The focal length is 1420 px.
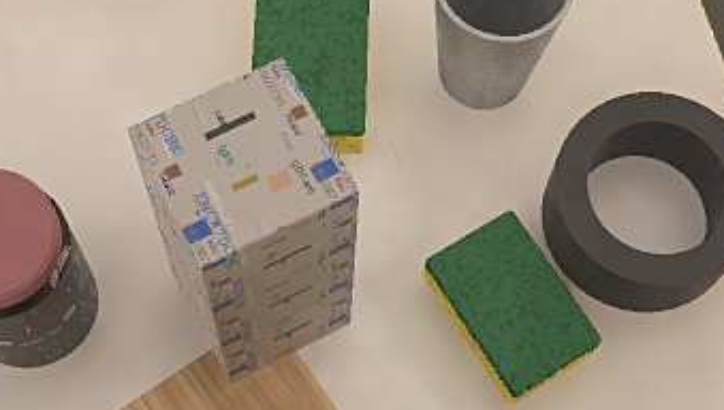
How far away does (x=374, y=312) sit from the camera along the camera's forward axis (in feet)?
2.53

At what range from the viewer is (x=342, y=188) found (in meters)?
0.58

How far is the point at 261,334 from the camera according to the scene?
2.289ft

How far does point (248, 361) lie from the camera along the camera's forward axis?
2.399 feet

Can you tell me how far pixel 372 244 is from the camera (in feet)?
2.58

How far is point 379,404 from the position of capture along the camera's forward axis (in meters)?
0.75

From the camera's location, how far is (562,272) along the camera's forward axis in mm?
783
